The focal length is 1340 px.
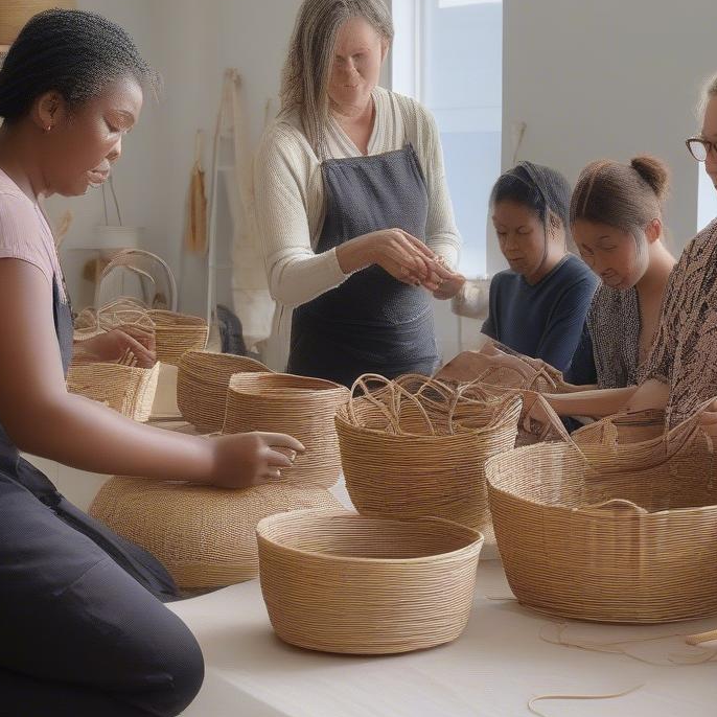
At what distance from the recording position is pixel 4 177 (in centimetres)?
184

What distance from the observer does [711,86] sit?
2.24 m

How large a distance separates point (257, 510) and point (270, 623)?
0.37 m

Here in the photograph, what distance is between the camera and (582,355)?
123 inches

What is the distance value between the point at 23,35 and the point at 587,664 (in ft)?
3.87

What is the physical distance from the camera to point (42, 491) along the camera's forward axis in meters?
2.02

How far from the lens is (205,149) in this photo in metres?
7.02

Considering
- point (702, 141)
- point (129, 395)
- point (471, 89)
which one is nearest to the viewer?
point (702, 141)

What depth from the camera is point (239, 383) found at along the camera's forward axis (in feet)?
9.27

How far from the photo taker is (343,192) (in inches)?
116

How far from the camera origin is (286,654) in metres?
1.90

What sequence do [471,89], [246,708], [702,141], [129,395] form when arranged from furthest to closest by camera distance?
1. [471,89]
2. [129,395]
3. [702,141]
4. [246,708]

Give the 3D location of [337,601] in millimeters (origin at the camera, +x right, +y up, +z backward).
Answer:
(-29, -329, -1829)

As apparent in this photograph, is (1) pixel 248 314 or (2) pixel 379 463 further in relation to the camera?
(1) pixel 248 314

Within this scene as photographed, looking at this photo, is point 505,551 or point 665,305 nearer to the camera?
point 505,551

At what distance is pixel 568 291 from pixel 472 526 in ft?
3.53

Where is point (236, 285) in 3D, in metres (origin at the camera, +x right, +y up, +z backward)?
(-0.59, 0.35, -6.53)

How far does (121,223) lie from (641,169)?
4.91 m

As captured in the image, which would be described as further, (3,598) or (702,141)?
(702,141)

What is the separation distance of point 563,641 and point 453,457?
411mm

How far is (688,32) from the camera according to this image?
4450 millimetres

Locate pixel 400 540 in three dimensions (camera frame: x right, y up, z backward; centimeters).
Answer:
(7, -28, -211)

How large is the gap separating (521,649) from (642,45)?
3196 millimetres
